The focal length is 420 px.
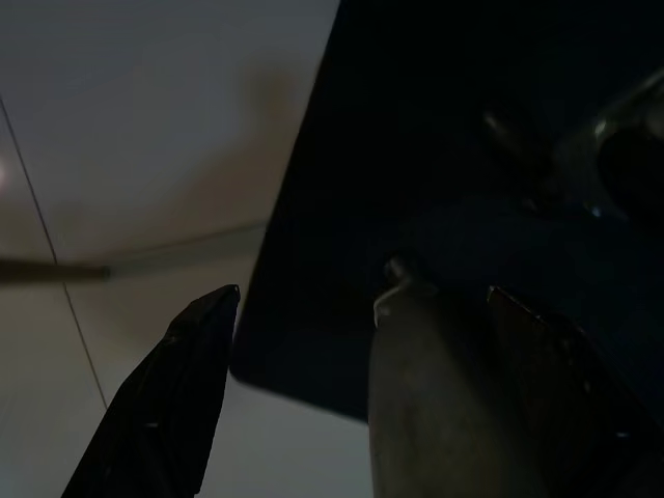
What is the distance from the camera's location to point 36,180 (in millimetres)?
683

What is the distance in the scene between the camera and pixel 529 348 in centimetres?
8.9

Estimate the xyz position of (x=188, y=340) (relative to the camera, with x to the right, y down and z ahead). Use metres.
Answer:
(-0.028, 0.018, 0.082)

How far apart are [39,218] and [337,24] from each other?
56.6 cm

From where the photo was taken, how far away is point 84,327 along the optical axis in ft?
2.31

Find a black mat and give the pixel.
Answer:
(436,156)

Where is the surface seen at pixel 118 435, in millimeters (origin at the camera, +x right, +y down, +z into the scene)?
(-33, 29, 65)

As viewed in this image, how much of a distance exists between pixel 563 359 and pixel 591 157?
1.030 feet

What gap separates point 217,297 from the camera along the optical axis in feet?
0.33

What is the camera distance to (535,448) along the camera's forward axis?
8.2cm

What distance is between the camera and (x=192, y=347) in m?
0.08

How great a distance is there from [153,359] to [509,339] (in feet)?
0.26

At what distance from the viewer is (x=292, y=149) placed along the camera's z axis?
2.029 ft

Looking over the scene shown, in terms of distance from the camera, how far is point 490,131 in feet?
2.02
